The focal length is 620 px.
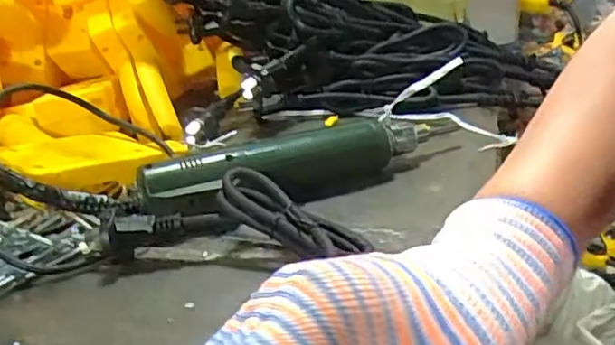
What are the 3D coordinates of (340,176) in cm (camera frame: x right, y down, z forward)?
(2.4, 0.3, 45.2)

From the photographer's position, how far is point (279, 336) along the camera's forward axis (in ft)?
0.54

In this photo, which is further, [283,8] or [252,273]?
[283,8]

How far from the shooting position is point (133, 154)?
0.46 m

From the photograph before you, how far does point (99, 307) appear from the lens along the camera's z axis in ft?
1.16

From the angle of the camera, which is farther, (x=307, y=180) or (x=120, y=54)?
(x=120, y=54)

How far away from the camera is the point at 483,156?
486 millimetres

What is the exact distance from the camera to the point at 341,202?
1.430ft

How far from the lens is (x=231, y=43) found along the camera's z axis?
0.65 m

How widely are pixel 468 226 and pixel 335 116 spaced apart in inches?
14.53

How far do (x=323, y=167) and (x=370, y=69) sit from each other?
0.576 ft

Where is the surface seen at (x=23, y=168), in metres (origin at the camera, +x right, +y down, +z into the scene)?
(-0.186, -0.003, 0.407)

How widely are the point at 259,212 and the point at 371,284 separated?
0.660 feet

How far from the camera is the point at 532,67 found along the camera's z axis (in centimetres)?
64.9

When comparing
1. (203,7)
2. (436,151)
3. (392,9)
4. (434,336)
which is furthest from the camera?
(392,9)

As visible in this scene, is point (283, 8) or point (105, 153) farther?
point (283, 8)

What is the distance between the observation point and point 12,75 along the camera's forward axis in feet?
1.97

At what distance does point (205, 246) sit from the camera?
0.40 meters

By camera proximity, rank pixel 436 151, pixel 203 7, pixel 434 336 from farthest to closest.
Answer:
pixel 203 7, pixel 436 151, pixel 434 336

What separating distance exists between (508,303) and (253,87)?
1.294 feet

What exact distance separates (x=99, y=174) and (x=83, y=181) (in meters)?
0.01

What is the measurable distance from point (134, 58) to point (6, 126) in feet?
0.42

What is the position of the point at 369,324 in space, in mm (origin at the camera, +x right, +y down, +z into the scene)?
(17, 42, 171)
